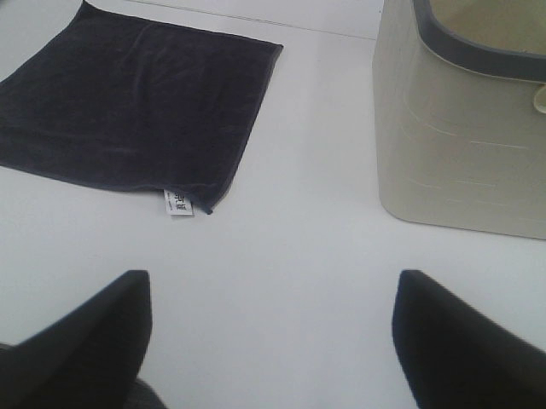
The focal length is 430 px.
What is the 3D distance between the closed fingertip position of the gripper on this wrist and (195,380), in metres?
0.252

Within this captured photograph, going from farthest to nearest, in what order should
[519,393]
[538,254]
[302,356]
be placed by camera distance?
[538,254]
[302,356]
[519,393]

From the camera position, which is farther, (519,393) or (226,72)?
(226,72)

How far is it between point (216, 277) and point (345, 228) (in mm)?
140

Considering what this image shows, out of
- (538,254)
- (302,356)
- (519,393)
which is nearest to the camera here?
(519,393)

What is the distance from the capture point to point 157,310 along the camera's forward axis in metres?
0.370

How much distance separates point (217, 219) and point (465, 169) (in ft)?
0.777

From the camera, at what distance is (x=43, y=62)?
57.6 cm

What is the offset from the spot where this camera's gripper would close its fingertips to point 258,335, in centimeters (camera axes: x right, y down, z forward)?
(-1.2, 9.1, 24.0)

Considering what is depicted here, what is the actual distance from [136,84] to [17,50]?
0.604ft

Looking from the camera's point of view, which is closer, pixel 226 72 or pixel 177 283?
pixel 177 283

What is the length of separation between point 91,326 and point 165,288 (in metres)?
0.310

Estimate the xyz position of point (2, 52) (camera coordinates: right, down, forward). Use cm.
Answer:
(-36.8, -18.7, 58.4)

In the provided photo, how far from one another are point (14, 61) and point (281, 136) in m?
0.372

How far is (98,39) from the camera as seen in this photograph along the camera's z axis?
62.0cm

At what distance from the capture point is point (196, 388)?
13.04 inches

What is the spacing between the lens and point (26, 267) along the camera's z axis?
0.389 m

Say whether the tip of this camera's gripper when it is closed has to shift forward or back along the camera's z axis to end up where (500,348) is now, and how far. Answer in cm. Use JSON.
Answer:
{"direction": "back", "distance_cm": 4.1}

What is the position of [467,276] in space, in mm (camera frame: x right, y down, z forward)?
(184, 82, 409)

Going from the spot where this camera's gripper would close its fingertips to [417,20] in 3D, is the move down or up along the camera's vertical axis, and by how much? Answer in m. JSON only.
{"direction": "up", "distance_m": 0.155}

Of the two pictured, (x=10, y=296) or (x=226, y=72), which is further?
(x=226, y=72)

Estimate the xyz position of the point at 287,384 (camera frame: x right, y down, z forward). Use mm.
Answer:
(11, 153, 336)

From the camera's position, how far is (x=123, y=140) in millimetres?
494

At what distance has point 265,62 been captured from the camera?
2.002 feet

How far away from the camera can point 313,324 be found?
369mm

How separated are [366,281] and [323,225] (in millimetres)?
72

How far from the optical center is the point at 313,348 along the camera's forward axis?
1.169 ft
